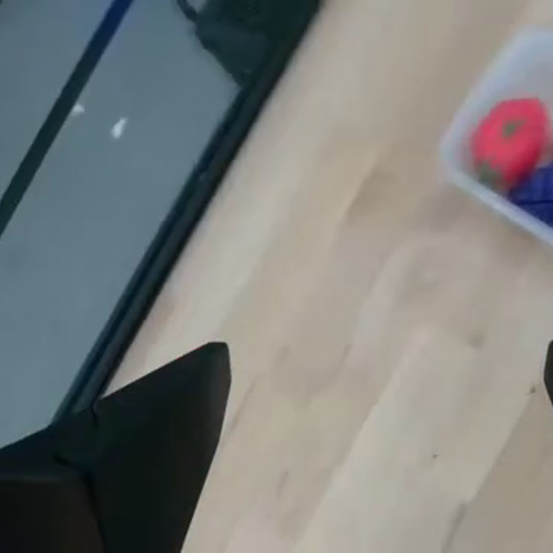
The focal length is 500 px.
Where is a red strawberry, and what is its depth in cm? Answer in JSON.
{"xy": [512, 132], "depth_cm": 33.6}
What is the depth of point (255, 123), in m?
0.43
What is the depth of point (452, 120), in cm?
39.8
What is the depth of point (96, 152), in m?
1.51
